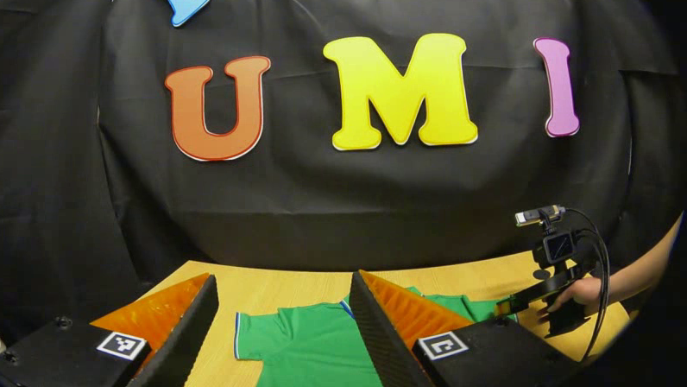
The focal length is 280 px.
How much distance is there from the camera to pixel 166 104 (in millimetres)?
629

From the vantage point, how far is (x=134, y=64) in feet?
1.81

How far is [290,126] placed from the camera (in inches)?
24.41

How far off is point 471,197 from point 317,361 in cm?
52.0

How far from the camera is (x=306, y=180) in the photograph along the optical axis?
64.5cm

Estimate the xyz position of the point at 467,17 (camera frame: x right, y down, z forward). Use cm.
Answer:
(34.5, -47.8, 51.3)

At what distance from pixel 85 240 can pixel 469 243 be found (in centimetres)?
106.9

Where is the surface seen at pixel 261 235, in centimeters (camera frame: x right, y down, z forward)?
(-20.8, 12.7, 68.9)

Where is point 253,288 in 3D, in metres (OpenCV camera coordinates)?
(-0.202, 0.263, 0.596)

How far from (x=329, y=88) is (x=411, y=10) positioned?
1.052ft

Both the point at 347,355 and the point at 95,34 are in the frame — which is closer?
the point at 347,355

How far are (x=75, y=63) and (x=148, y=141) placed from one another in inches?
15.57

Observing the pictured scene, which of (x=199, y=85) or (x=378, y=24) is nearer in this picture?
(x=378, y=24)

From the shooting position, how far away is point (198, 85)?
0.61 m

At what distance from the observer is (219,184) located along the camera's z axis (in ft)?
2.17

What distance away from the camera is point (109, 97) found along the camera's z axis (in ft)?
1.76

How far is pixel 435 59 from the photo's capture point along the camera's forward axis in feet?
1.79

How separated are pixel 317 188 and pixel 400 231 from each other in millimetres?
238

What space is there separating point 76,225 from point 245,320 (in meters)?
0.58

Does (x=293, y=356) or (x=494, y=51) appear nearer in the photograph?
(x=293, y=356)

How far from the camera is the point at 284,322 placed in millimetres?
472
